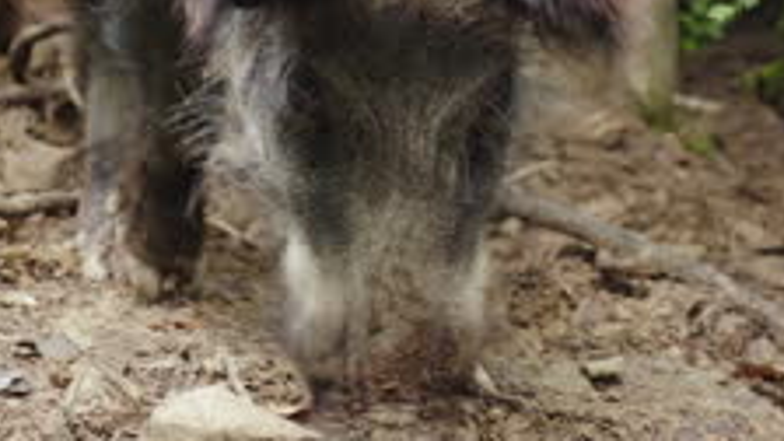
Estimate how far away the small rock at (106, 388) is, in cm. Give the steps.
Endpoints: (62, 392), (140, 392)
True size ≈ 16.5 cm
Size in pixels = 140 - 62 = 78 px
Focal length ≈ 1930 px
Depth = focal length × true size / size in pixels = 1930 × 16.5 / 78 = 408.3 cm
